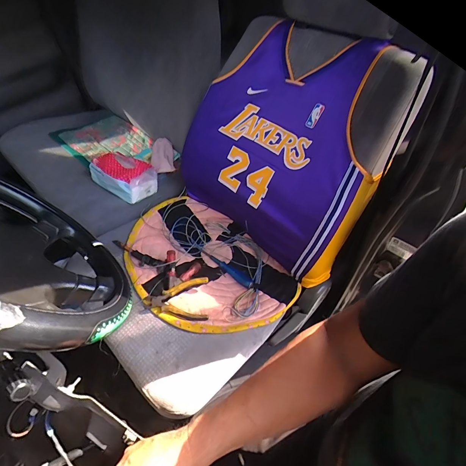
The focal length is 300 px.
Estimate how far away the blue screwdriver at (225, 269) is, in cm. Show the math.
Opposite edges: (201, 251), (252, 285)
True size across the view ≈ 16.7 cm
Apparent size = √((252 - 201)² + (285 - 251)²) = 61 px
Distance from the camera = focal length × true size / apparent size = 300 × 16.7 / 61 = 82.1 cm
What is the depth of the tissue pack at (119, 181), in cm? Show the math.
Opposite edges: (96, 157), (155, 193)
True size across the view ≈ 22.1 cm
Apparent size = √((155 - 96)² + (193 - 157)²) = 69 px
Distance from the camera = focal length × true size / apparent size = 300 × 22.1 / 69 = 96.1 cm
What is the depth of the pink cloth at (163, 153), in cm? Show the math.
Opposite edges: (163, 137), (163, 173)
True size across the view ≈ 12.4 cm
Apparent size = 173 - 137 = 36 px
Distance from the camera = focal length × true size / apparent size = 300 × 12.4 / 36 = 103.3 cm
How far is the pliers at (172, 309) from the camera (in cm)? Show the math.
Opposite edges: (142, 301), (208, 278)
True size across the view ≈ 16.2 cm
Apparent size = √((208 - 142)² + (301 - 278)²) = 70 px
Distance from the camera = focal length × true size / apparent size = 300 × 16.2 / 70 = 69.4 cm
